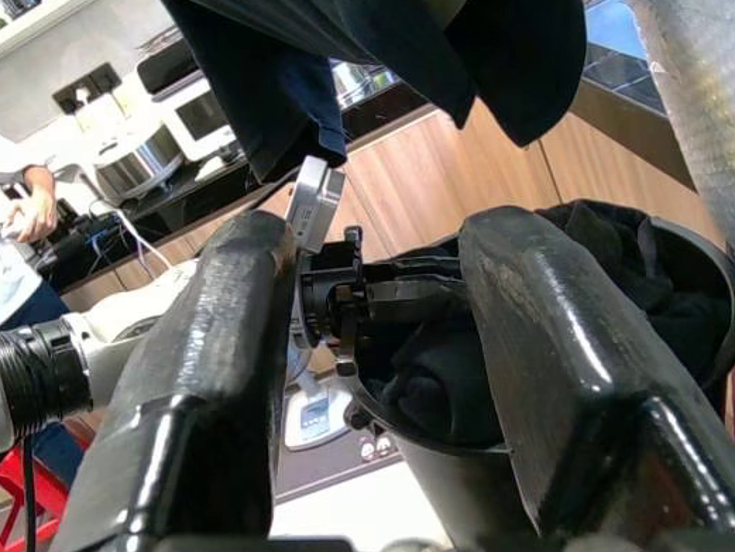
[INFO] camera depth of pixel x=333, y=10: 14.6 inches
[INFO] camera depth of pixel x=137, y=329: 12.4 inches
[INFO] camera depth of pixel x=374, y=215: 49.7 inches
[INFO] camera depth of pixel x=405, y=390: 13.9 inches
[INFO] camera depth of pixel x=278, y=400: 2.9 inches
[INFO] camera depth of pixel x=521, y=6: 12.7 inches
